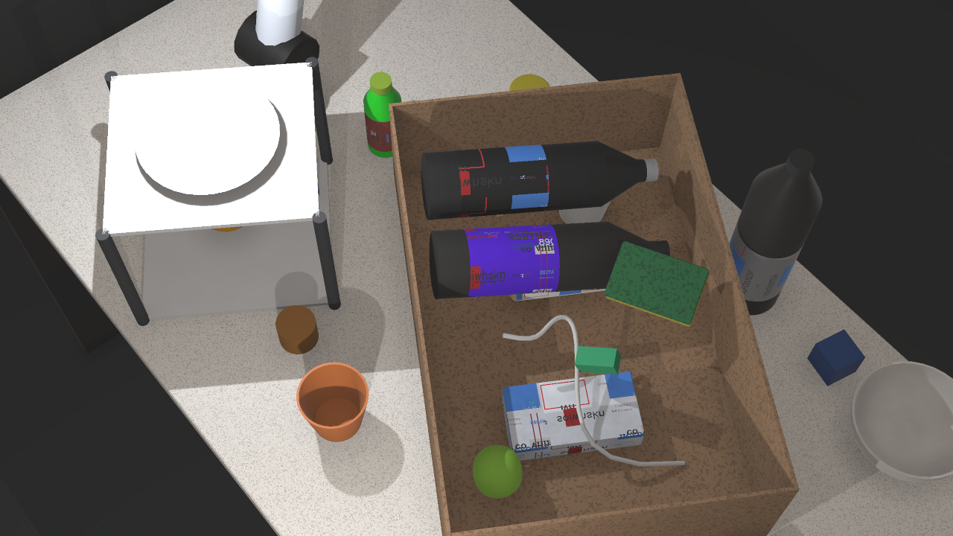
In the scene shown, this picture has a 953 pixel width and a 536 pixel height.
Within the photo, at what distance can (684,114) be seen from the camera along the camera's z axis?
5.485 ft

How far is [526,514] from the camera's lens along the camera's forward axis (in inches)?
60.84

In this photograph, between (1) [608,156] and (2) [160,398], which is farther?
(2) [160,398]

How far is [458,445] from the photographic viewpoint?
5.214 feet

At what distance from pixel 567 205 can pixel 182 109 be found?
51.0 centimetres

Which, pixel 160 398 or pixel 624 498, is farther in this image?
pixel 160 398

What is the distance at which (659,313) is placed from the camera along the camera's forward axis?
5.033ft

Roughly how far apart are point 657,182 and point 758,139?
1080mm

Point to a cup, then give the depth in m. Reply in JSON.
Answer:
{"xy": [333, 400], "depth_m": 1.616}

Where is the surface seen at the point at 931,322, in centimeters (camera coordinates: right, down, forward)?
(94.8, 11.4, 257.1)

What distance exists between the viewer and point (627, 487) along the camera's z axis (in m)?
1.565

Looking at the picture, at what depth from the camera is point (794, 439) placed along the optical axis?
1.604 meters

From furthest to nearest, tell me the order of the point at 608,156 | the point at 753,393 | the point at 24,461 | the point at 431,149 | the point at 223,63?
the point at 24,461
the point at 223,63
the point at 431,149
the point at 608,156
the point at 753,393

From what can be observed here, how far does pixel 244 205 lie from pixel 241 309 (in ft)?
0.730

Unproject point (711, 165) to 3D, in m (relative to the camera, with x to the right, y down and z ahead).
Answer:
(0.525, -0.229, 2.759)

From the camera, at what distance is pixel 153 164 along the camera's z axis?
1.514 meters

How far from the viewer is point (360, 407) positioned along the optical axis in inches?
62.68

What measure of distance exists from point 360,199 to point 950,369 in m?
1.388
